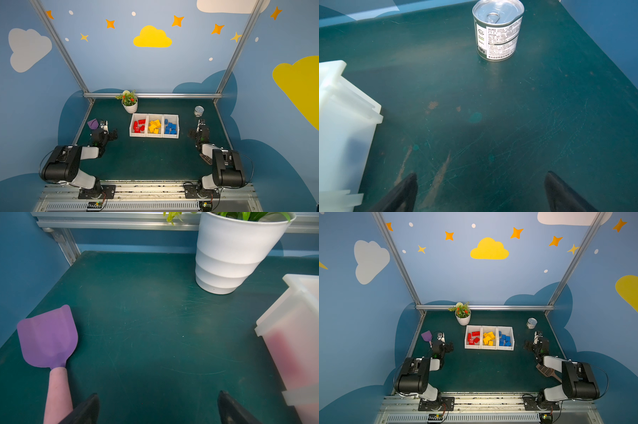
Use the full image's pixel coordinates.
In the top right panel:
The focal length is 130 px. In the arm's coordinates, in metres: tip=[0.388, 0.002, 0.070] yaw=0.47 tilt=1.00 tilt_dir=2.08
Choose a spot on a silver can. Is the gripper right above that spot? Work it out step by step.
Silver can: pixel (498, 29)
Spot straight below the gripper: (479, 183)
Gap right in the picture ≈ 0.032 m
Gap up in the picture ≈ 0.179 m
Picture right, in the arm's axes = (cos(yaw), sin(yaw)) = (cos(0.47), sin(0.47)) = (0.892, 0.453)
Picture up, in the arm's axes = (-sin(yaw), cos(yaw)) = (-0.453, 0.892)
Move = gap right × picture right + gap up × picture up = 0.032 × (0.892, 0.453) + 0.179 × (-0.453, 0.892) = (-0.053, 0.174) m
New position = tip + move = (0.388, 0.002) + (-0.053, 0.174) = (0.335, 0.176) m
Distance to move = √((-0.053)² + 0.174²) = 0.182 m
Lined up (within 0.02 m)? 0.182 ≥ 0.02, so no
